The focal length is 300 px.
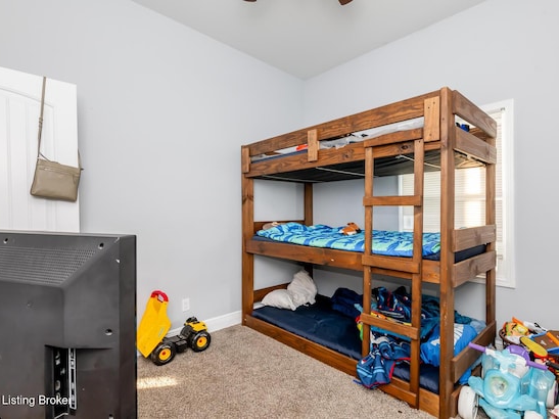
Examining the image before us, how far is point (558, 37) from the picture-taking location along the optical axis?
1884 mm

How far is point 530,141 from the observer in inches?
79.0

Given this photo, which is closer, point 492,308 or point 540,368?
point 540,368

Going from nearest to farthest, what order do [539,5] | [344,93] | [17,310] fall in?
[17,310] < [539,5] < [344,93]

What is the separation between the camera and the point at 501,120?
213 centimetres

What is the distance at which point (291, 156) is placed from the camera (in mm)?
2355

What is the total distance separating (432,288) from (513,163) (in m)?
1.14

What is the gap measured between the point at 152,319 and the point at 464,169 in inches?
103

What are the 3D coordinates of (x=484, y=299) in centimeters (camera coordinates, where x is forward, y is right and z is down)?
(220, 156, 68)

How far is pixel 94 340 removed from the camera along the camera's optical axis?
1.47ft

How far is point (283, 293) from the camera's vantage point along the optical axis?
2895mm

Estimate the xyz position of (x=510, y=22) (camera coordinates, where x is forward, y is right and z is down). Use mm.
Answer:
(2065, 1646, -1328)

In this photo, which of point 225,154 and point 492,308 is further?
point 225,154

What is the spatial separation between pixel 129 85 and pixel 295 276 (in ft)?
7.50

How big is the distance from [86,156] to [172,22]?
51.3 inches

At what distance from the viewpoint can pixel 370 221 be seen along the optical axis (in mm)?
1812

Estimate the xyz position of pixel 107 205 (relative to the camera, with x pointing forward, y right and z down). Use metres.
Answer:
(2.16, -1.22, -0.03)

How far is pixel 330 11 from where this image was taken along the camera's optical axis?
7.64ft

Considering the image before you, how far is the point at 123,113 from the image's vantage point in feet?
7.32

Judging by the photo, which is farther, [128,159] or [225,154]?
[225,154]

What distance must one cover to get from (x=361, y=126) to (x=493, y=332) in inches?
68.9

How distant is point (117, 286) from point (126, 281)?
13 mm

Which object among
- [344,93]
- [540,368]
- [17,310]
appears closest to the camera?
[17,310]
